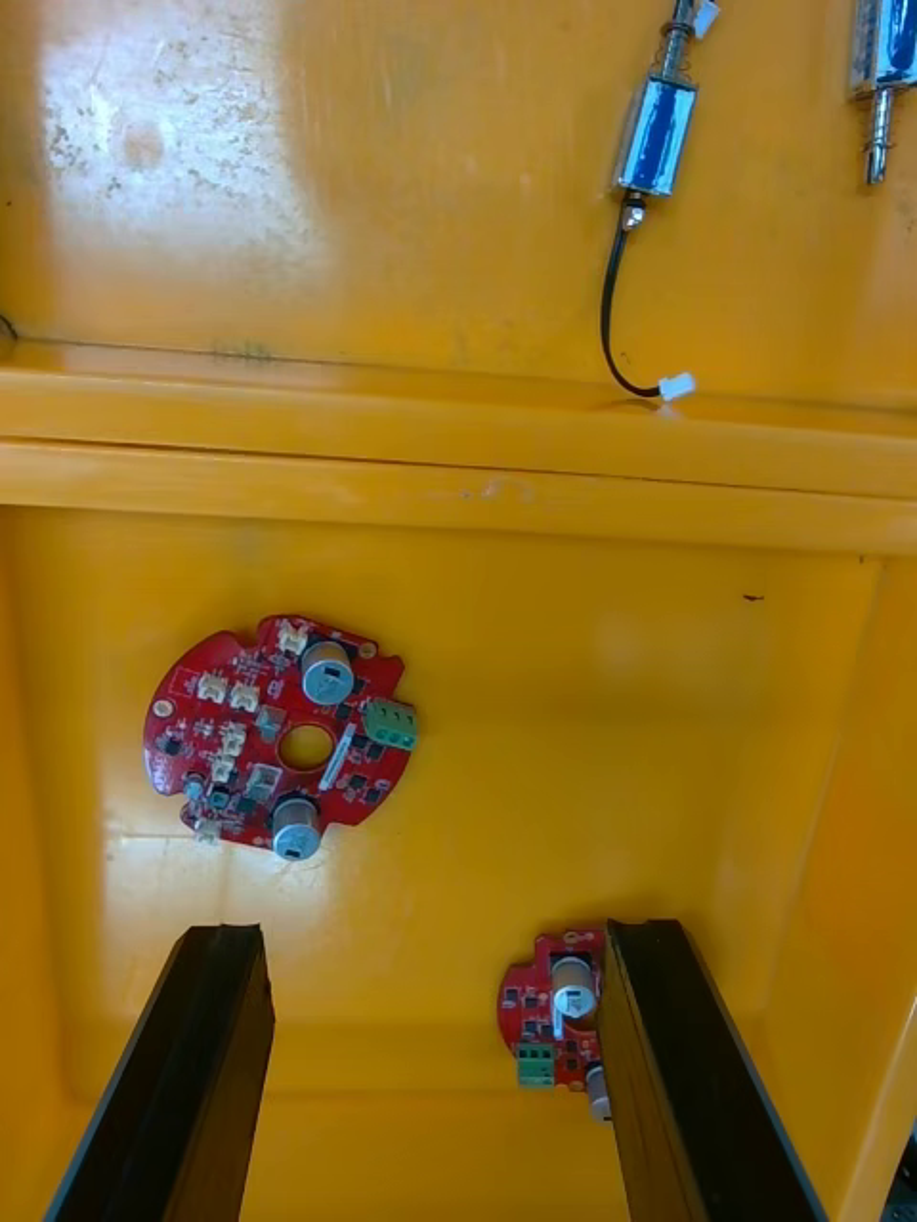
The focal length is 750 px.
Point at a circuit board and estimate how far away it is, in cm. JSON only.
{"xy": [220, 722], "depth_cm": 25.1}
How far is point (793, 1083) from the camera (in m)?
0.310
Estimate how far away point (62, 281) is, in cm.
21.9
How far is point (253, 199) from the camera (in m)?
0.216
